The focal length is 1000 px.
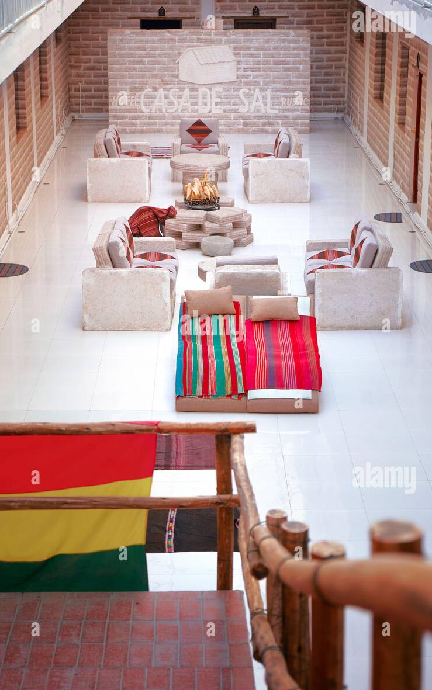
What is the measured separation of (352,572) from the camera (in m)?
1.85

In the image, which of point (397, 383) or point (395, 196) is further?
point (395, 196)

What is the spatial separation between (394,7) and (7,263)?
573 cm

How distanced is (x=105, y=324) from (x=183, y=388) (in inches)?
84.7

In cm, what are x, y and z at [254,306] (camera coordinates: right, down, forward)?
(37, -37, 947)

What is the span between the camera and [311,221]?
586 inches

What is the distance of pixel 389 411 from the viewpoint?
8729 millimetres

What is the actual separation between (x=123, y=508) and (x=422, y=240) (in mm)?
10420

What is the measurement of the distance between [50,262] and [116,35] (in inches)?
403

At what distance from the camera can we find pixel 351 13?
74.7ft

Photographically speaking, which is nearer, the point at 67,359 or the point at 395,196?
the point at 67,359

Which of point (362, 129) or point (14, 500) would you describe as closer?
point (14, 500)

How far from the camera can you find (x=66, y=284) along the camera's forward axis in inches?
477

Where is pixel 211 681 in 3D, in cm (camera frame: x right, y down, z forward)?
(-2, 137, 403)

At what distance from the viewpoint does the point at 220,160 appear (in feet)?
54.5

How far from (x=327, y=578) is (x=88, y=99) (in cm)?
2254

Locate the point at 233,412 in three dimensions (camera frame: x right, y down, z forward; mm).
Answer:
(156, 600, 8879)

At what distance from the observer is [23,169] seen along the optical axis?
1567 cm

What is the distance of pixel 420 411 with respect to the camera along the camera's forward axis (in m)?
8.71

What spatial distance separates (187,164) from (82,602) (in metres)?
12.6

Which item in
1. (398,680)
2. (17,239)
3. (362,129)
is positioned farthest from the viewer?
(362,129)

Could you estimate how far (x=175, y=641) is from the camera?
4.29m

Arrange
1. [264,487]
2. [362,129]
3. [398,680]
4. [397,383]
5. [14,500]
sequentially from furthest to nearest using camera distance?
[362,129], [397,383], [264,487], [14,500], [398,680]
